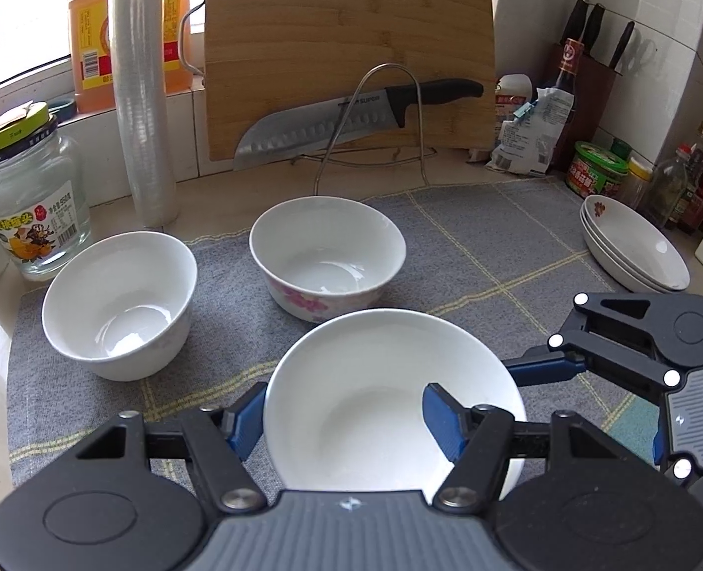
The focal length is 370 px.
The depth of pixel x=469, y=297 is 31 centimetres.
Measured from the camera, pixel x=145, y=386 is 21 centimetres away.
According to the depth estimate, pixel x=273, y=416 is 14 centimetres from the camera.
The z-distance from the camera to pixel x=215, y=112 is 30 centimetres.
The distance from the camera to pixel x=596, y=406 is 24 centimetres.
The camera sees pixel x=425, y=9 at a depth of 34 centimetres.
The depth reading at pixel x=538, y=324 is 29 centimetres.
